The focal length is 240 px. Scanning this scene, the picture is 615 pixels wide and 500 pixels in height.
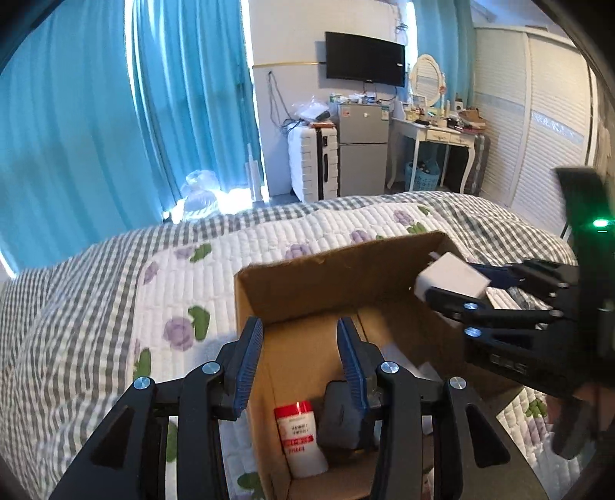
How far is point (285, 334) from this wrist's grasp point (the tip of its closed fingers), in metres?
0.139

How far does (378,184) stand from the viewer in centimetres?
175.0

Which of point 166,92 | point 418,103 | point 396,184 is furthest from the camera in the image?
point 396,184

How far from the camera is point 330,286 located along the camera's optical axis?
0.778 feet

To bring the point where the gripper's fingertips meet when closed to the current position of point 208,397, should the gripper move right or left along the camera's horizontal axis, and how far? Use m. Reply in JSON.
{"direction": "left", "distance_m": 0.027}

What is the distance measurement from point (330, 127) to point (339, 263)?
147.6cm

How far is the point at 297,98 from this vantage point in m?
1.526

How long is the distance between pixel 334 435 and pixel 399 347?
0.427ft

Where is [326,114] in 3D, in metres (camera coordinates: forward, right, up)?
(1.348, 0.189, 0.997)

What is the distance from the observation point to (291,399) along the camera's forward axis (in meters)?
0.213

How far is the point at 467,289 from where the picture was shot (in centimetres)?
14.6

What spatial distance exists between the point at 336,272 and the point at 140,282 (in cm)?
27.9

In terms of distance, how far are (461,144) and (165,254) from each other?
2.211 meters

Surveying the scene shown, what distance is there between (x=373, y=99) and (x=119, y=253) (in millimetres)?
1750

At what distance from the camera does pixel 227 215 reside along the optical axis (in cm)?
42.6

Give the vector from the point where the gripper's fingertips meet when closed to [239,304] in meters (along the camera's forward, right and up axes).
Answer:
(0.037, -0.043, 0.004)

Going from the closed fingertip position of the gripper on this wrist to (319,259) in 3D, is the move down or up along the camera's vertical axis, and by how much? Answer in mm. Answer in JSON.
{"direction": "up", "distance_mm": 38}

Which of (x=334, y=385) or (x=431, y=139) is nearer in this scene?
(x=334, y=385)

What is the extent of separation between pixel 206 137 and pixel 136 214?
2.848 feet

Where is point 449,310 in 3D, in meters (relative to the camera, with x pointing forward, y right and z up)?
(0.138, 0.105, -0.033)

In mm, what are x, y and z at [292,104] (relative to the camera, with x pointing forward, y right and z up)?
(1557, -50, 1243)

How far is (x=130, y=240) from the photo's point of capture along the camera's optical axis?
0.365 m

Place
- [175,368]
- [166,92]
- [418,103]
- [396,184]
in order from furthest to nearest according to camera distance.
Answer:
1. [396,184]
2. [418,103]
3. [166,92]
4. [175,368]

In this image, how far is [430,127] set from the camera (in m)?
1.381

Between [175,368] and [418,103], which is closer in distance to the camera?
[175,368]

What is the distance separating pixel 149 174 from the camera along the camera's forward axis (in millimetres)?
1524

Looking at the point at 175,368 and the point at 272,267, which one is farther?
the point at 175,368
